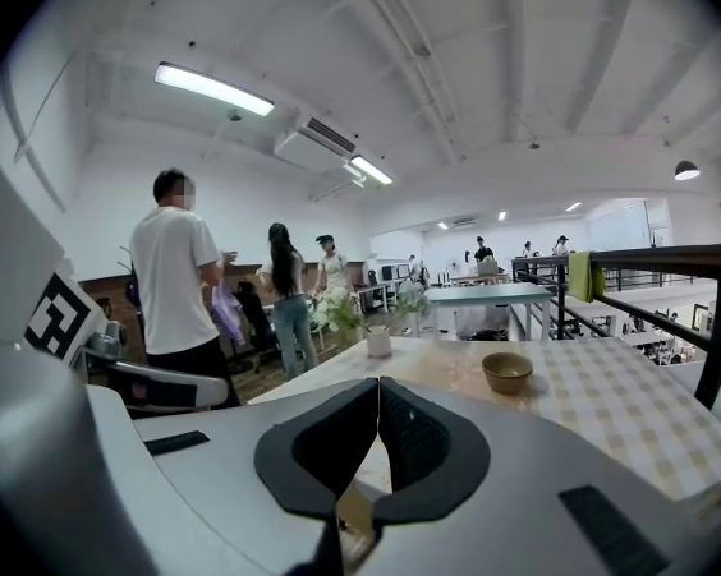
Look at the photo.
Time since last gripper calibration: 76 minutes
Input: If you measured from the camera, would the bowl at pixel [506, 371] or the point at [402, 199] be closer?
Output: The bowl at pixel [506, 371]
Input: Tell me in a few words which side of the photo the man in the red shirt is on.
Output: Left, but his shirt is white
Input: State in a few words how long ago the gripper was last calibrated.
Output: 76 minutes ago
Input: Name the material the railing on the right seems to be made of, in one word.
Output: Metal
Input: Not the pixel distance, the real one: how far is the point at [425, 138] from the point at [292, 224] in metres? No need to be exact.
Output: 2.9 m
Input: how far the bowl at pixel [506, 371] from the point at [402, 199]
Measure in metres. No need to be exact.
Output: 4.6 m
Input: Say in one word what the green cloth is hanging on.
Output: Railing
